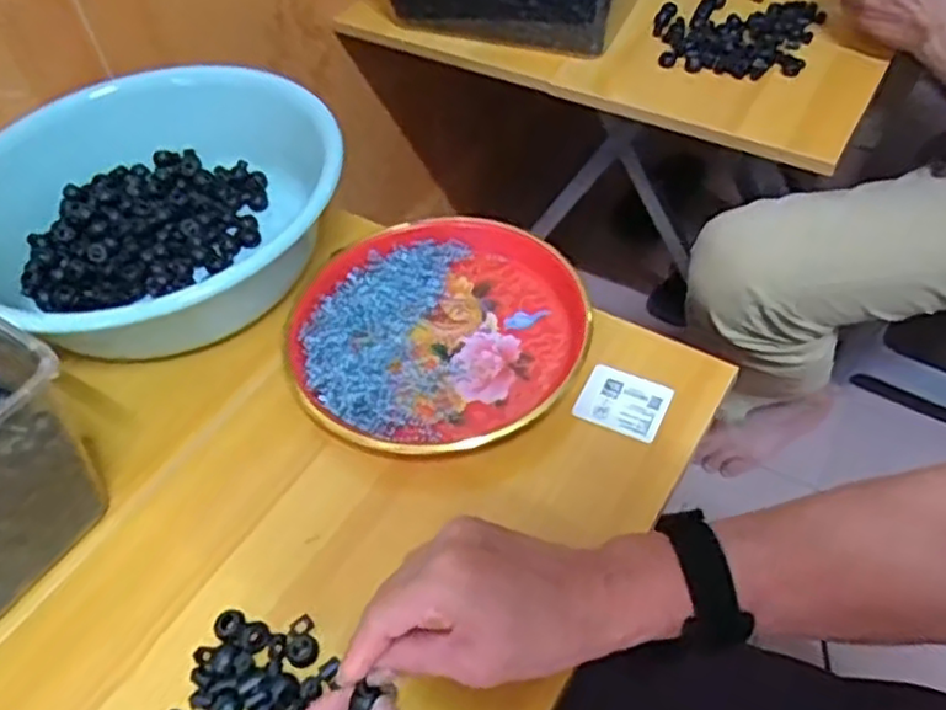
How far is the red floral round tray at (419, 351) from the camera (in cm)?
62.0
